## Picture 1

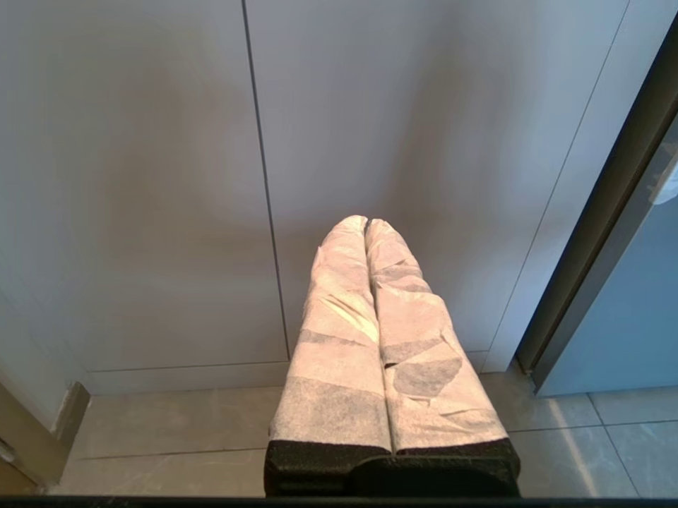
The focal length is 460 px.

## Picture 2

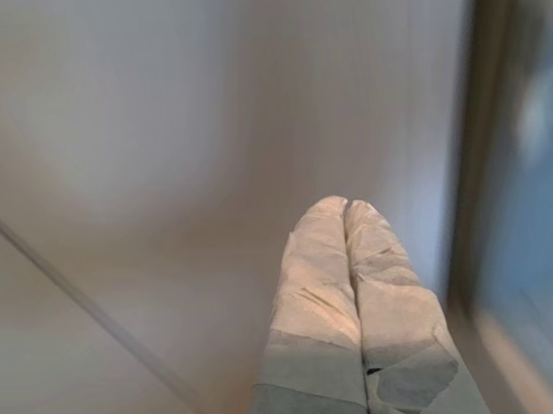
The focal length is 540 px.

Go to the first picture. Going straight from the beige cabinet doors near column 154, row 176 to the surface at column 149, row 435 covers 670 mm.
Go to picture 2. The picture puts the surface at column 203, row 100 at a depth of 529 mm.
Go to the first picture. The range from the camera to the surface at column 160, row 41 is 555 mm.
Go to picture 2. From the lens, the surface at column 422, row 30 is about 593 mm away.
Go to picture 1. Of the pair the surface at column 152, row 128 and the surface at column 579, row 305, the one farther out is the surface at column 579, row 305.
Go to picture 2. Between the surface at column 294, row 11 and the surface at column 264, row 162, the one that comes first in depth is the surface at column 294, row 11.
